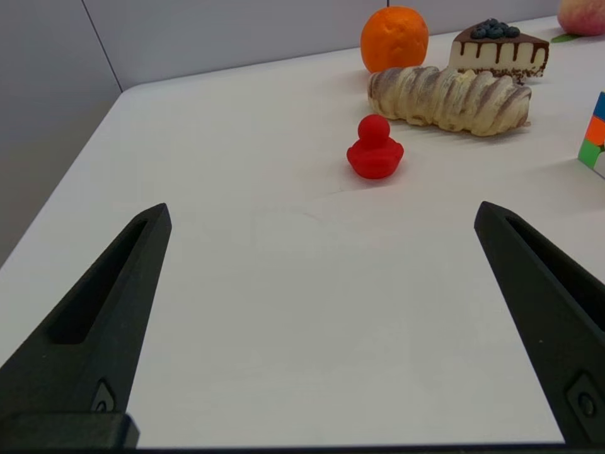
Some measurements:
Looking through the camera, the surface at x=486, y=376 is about 20 centimetres away.
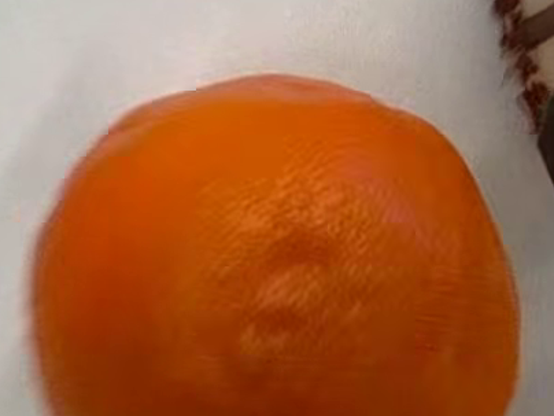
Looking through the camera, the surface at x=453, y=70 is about 18 centimetres away.
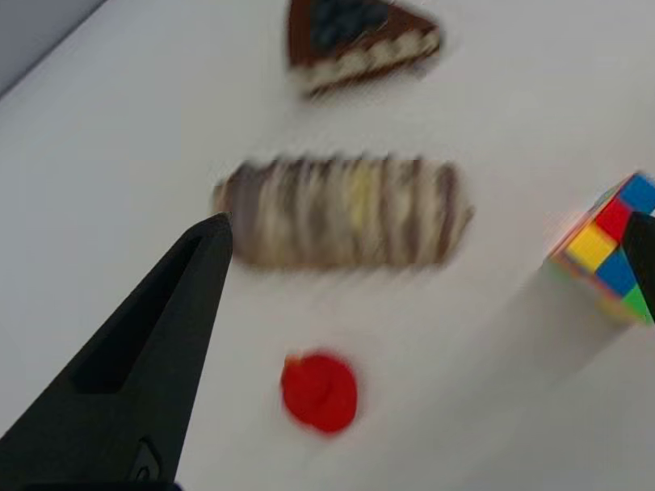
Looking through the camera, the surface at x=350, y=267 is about 33 centimetres away.
